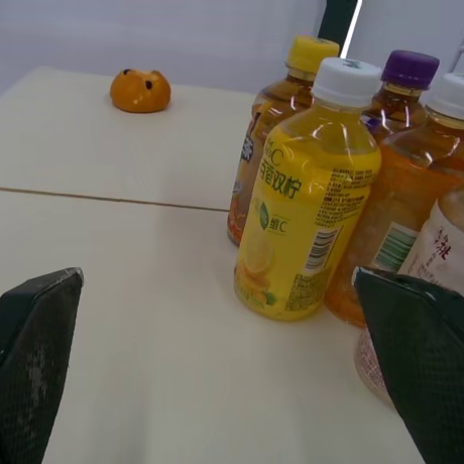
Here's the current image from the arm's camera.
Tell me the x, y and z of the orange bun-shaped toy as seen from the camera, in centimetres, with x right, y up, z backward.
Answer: [-6.3, 19.8, -52.5]
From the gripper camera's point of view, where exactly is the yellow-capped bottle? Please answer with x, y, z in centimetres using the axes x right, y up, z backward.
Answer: [6.7, 3.8, -19.7]
